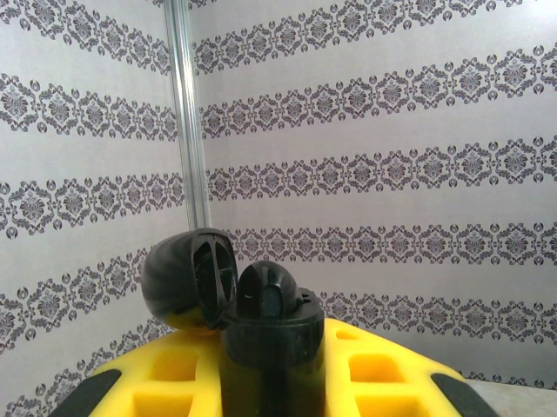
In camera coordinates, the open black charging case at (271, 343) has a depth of 2.5 inches.
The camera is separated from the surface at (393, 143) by 23.6 inches.
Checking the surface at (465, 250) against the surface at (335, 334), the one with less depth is the surface at (335, 334).
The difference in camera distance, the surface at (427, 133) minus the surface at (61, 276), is 3.8 inches.
